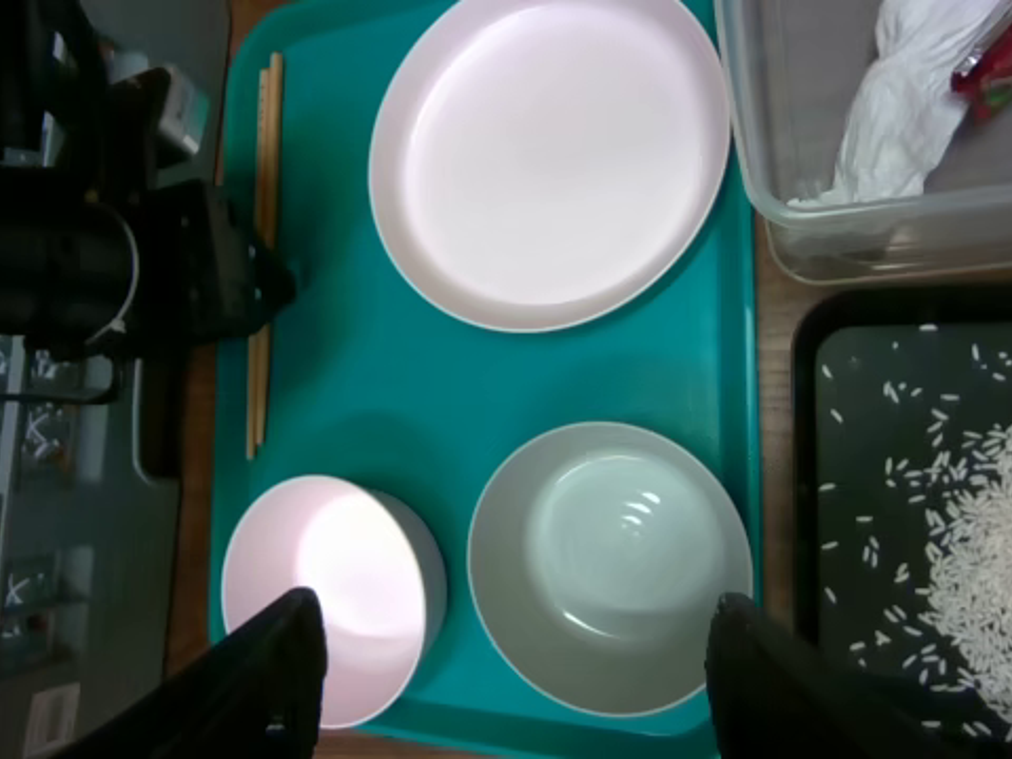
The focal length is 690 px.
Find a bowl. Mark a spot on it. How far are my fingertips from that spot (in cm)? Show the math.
Where the fingertips would meet: at (511, 628), depth ≈ 9.5 cm
Bowl: at (610, 555), depth ≈ 32.1 cm
Ahead = object depth - fingertip depth = 32.1 - 9.5 = 22.6 cm
Right of the fingertips ≈ 4.6 cm
Down from the fingertips ≈ 4.9 cm
Distance = √(ahead² + right² + down²) = √(22.6² + 4.6² + 4.9²) = 23.6 cm
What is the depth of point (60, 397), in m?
0.364
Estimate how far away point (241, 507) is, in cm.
40.7
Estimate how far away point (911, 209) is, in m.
0.211
